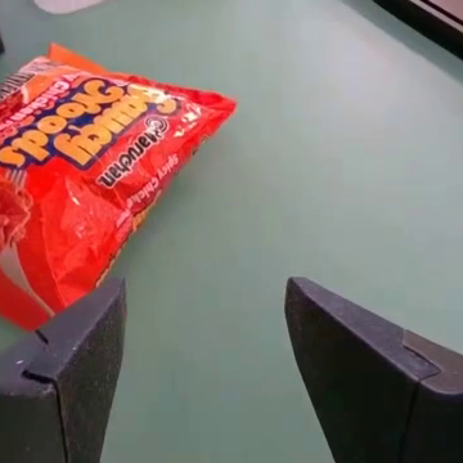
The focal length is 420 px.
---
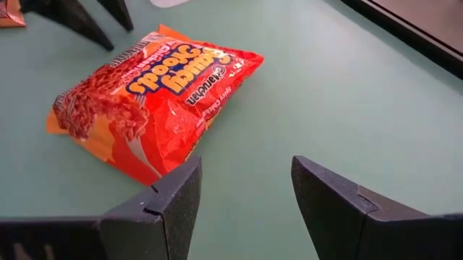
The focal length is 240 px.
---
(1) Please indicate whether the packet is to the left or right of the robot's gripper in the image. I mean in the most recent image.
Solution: left
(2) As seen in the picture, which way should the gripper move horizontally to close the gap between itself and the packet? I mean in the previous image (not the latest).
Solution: left
